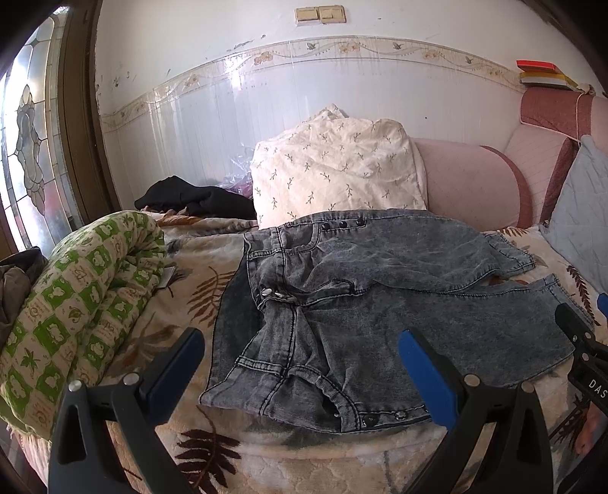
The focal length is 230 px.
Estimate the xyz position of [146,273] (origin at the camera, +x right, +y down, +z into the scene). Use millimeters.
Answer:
(-289, 23, 369)

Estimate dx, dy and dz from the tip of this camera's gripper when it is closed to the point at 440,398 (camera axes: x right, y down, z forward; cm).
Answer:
(5.1, 1.5, -6.8)

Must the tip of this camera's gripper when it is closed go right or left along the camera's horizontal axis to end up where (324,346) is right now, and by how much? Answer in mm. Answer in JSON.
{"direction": "right", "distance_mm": 27}

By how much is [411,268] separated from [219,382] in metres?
0.31

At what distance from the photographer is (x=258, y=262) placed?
38.7 cm

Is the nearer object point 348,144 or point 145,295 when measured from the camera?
point 145,295

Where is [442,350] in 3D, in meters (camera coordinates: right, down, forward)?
(0.176, 0.110, 0.235)

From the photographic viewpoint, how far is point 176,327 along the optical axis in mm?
305

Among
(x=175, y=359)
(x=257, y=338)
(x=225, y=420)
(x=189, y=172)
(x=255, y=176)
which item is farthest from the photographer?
(x=189, y=172)

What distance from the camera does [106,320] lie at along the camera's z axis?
255mm

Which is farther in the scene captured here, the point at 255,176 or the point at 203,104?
the point at 203,104

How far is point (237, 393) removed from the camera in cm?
20.1

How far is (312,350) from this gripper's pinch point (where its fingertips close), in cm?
12.5

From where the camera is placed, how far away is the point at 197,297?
372mm

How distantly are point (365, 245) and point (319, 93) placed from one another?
587mm

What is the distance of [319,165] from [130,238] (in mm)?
391

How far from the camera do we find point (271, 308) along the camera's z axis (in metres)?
0.30

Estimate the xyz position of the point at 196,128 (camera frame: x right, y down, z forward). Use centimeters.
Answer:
(-40.5, -51.9, 74.1)

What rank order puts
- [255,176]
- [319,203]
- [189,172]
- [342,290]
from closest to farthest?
[342,290], [319,203], [255,176], [189,172]

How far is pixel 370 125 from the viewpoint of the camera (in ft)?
1.50

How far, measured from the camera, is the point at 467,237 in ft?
1.22

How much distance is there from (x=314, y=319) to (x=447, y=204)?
0.45 metres

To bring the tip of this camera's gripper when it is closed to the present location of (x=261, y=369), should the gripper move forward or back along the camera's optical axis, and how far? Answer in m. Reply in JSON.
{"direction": "forward", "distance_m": 0.101}

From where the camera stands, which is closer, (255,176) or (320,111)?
(255,176)

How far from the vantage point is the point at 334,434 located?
176mm

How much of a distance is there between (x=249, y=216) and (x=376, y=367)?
46.2 cm

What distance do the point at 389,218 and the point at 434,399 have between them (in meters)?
0.39
